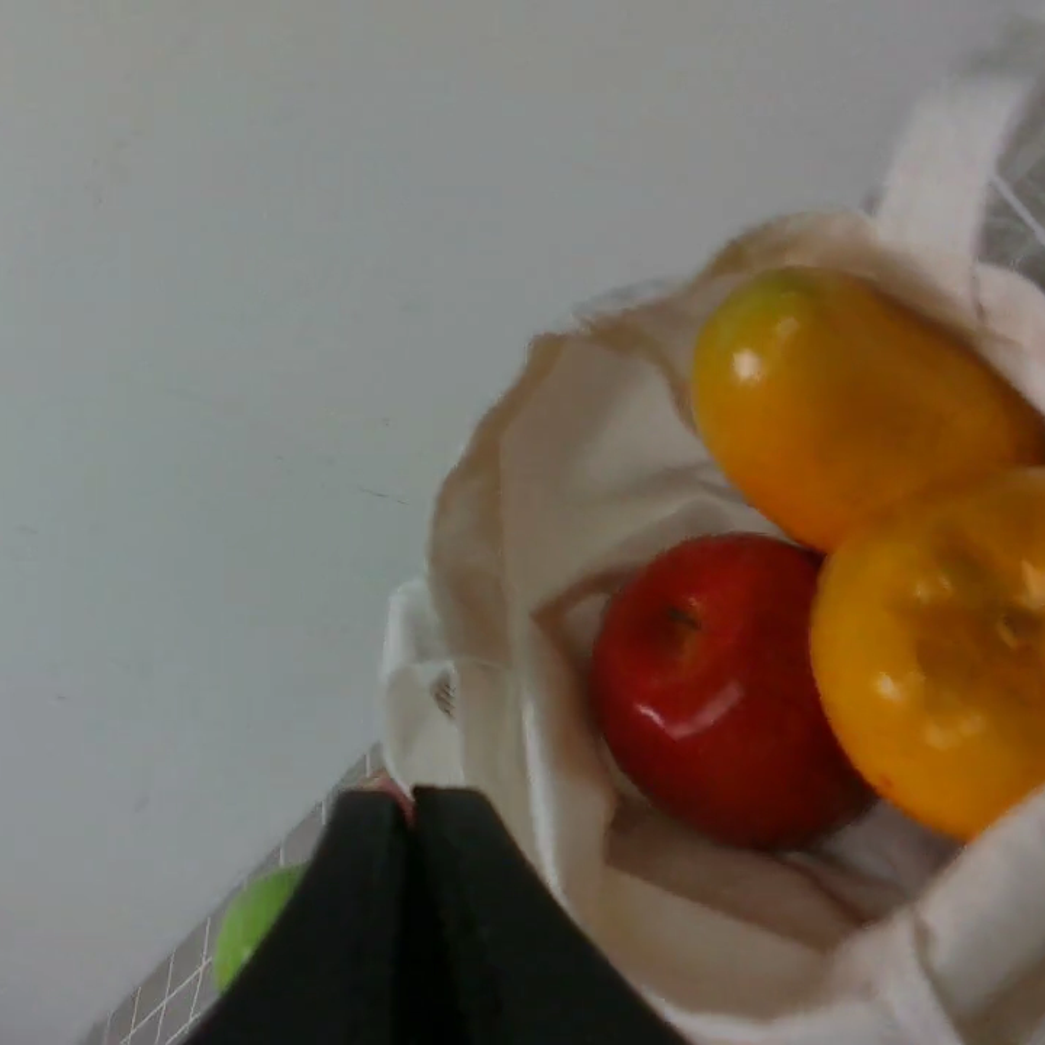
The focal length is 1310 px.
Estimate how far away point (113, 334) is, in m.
0.545
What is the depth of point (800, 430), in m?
0.283
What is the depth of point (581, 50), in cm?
46.9
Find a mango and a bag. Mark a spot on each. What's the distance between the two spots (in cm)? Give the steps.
Mango: pixel (848, 399), depth ≈ 27.8 cm
Bag: pixel (543, 479), depth ≈ 35.5 cm
Gap in the image plane ≈ 5.4 cm
Depth gap = 35.5 − 27.8 = 7.7 cm
Total distance = √(gap in the image plane² + depth gap²) = √(5.4² + 7.7²) = 9.4 cm
